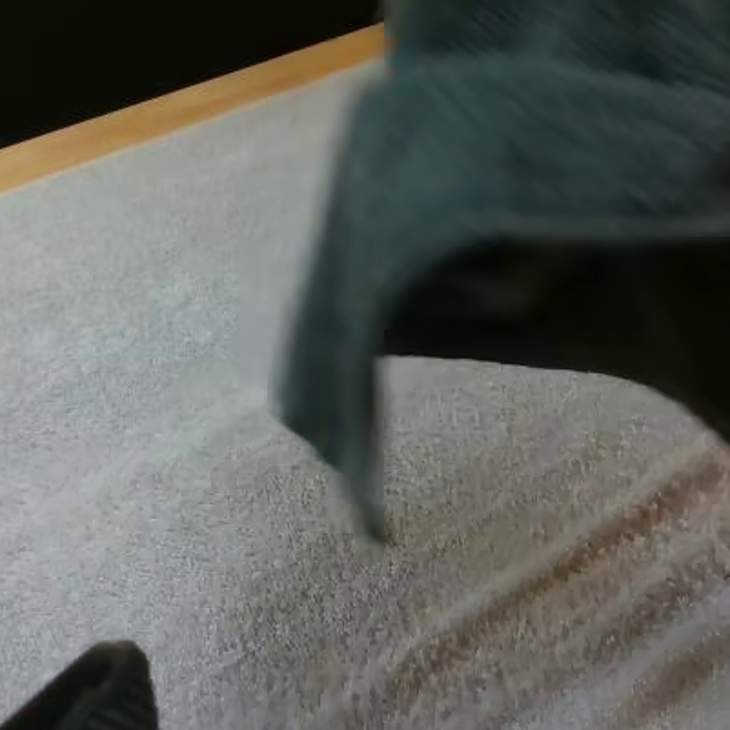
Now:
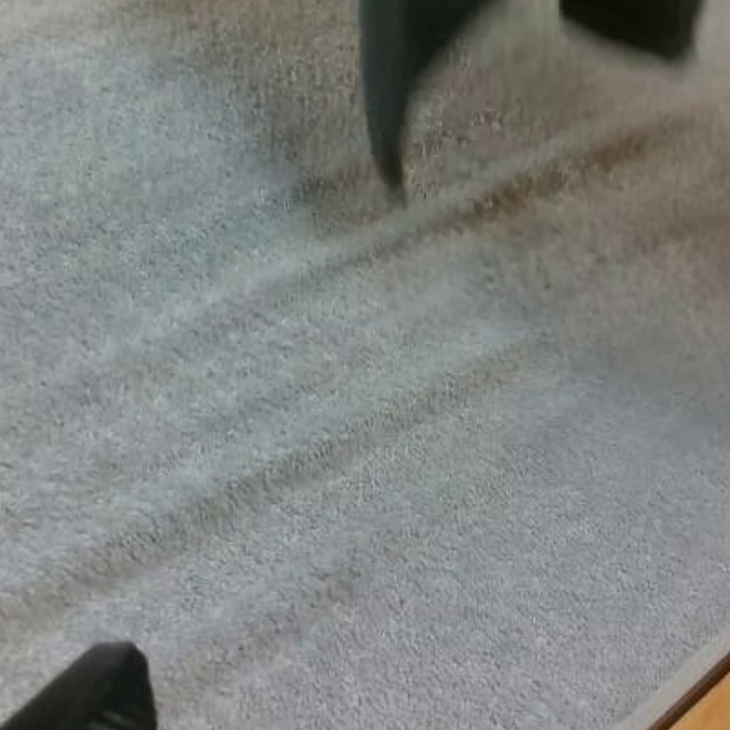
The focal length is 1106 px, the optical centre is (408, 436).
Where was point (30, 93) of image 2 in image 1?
[234, 483]
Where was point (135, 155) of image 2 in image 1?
[327, 520]
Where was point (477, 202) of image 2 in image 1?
[642, 505]
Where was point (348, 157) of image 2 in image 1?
[514, 485]
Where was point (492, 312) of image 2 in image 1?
[676, 611]
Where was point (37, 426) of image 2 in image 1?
out of view
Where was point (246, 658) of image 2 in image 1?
out of view
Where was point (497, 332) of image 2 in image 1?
[685, 631]
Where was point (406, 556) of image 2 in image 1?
out of view
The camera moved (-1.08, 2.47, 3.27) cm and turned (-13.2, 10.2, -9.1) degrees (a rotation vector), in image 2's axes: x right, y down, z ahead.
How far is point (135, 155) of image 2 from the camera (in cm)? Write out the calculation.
In image 1: (327, 520)
Lens distortion: small
With the camera's turn undone = (327, 520) rotated by (13.2, -10.2, 9.1) degrees = (130, 232)
Parallax in y = 232 - 155 = 77 px
Pixels from centre = 232 - 436 = -204 px
Depth = (focal length * move down - pixels from centre * move ahead) / parallax = (1106 * 2.47 - (-204) * 3.27) / 77 = (2731.82 - (-667.08)) / 77 = 3398.9 / 77 = 44.1 cm
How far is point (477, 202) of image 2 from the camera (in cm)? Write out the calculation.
In image 1: (642, 505)
Lens distortion: small
With the camera's turn undone = (642, 505) rotated by (13.2, -10.2, 9.1) degrees = (449, 270)
Parallax in y = 270 - 202 = 68 px
Pixels from centre = 270 - 436 = -166 px
Depth = (focal length * move down - pixels from centre * move ahead) / parallax = (1106 * 2.47 - (-166) * 3.27) / 68 = (2731.82 - (-542.82)) / 68 = 3274.64 / 68 = 48.2 cm
